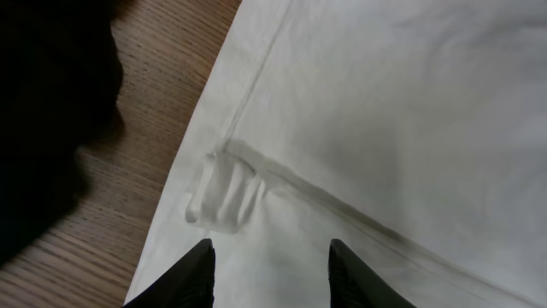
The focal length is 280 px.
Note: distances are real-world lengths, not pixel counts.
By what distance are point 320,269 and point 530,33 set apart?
0.675ft

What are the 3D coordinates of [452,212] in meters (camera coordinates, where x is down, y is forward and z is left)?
(0.041, 0.194, -0.126)

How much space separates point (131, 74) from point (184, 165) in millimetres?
60

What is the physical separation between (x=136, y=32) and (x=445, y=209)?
8.98 inches

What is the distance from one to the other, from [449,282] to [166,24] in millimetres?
259

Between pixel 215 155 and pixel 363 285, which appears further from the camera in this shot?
pixel 215 155

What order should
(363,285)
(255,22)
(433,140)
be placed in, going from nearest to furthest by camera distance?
(363,285) → (255,22) → (433,140)

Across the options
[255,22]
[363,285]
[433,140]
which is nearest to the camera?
[363,285]

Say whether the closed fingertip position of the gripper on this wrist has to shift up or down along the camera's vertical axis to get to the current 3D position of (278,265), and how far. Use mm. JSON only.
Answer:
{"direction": "down", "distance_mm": 40}

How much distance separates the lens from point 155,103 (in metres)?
0.16

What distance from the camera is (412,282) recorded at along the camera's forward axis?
0.20 m

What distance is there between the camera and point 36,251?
169 millimetres

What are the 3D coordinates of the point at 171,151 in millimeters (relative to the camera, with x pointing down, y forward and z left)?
(-2, 168, 62)

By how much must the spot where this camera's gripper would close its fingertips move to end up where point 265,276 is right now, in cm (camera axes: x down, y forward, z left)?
(4.8, 8.9, 0.5)

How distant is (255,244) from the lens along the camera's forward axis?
0.18 m

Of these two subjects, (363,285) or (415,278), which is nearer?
(363,285)

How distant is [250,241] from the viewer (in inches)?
7.00

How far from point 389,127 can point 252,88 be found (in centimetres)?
9.1

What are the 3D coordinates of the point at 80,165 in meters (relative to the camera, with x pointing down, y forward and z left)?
(0.007, 0.164, 0.115)

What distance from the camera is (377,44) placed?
170 millimetres

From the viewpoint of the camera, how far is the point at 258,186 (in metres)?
0.17

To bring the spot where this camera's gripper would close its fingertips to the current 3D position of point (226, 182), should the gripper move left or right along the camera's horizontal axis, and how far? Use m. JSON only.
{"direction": "left", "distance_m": 0.027}

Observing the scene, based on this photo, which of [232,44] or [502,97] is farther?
[502,97]

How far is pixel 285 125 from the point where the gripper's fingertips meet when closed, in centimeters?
9.3

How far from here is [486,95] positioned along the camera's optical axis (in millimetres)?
182

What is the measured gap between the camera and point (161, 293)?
0.198 ft

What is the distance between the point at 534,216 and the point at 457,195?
0.07 meters
